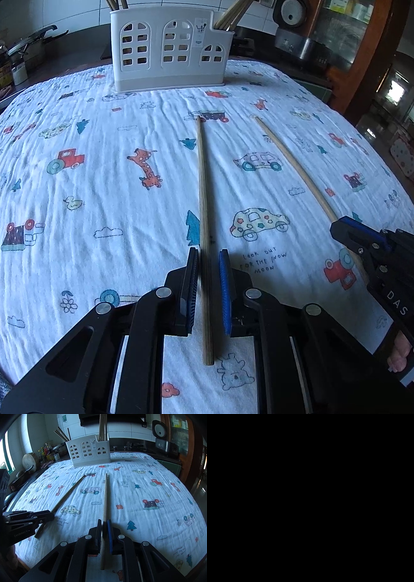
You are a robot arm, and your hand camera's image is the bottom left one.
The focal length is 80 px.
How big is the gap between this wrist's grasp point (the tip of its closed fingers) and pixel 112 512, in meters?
0.03

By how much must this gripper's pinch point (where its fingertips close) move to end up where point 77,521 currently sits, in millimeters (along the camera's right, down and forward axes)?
(-48, -1, 9)

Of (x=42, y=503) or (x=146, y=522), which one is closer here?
(x=146, y=522)

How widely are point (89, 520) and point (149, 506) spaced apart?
11.9cm

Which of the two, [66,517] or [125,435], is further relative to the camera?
[125,435]

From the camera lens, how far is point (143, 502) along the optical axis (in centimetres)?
15.1

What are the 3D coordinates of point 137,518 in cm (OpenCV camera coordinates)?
(5.9, 2.9, 12.7)

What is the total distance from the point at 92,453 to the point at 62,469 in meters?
0.21

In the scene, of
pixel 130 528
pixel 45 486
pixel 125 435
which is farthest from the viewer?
pixel 125 435

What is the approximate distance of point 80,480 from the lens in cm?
23.8

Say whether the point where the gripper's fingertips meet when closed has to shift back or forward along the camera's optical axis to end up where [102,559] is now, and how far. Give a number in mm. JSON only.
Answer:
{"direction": "back", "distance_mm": 41}

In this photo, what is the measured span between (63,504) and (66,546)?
0.13 meters

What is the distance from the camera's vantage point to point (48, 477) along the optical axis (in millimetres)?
336

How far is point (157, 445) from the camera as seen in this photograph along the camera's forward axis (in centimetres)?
61.5

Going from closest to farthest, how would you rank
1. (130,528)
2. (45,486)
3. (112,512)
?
(130,528) < (112,512) < (45,486)

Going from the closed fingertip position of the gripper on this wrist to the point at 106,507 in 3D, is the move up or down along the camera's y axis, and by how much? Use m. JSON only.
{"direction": "up", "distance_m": 0.026}

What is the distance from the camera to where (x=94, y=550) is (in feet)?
0.22

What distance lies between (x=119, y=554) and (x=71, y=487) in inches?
7.87

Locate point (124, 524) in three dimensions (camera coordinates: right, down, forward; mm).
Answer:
(35, 37, 124)

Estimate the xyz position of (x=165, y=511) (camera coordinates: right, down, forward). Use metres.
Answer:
(0.128, 0.019, 0.125)

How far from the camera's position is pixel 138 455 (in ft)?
1.34

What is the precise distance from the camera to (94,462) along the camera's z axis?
32.7cm

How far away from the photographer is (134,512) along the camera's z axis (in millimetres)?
137

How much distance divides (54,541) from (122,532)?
0.12 meters

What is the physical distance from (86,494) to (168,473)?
324 mm

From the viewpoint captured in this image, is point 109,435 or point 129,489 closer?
point 129,489

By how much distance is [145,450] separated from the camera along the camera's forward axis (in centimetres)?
62.8
